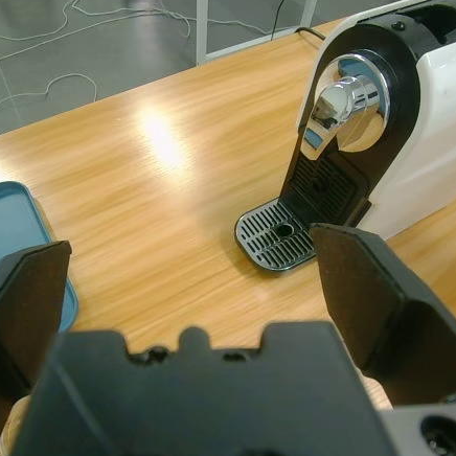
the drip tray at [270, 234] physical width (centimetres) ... 7.3
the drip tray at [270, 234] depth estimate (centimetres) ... 34.1
